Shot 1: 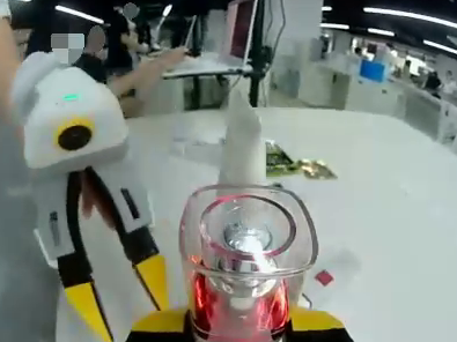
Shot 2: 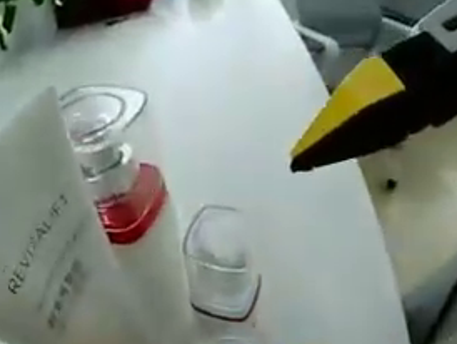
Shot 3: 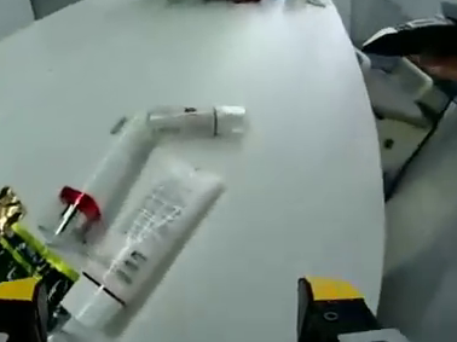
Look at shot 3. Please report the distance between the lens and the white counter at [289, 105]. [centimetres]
38.5 cm
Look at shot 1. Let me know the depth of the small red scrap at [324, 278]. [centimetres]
23.2 cm
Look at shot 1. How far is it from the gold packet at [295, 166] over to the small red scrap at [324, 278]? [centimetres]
25.2 cm
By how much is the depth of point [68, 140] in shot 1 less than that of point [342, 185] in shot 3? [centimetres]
16.7 cm
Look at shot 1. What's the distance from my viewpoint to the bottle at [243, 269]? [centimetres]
7.5 cm
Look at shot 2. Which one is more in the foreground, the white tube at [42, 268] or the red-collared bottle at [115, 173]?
The white tube
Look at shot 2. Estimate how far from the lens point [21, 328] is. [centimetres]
7.2 cm
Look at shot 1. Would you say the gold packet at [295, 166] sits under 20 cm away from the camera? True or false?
False
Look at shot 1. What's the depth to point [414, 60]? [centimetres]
344.8 cm
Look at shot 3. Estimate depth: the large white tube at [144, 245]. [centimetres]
19.4 cm
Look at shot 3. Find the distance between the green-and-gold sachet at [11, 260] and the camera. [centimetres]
17.6 cm
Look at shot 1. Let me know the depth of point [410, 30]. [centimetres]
328.8 cm
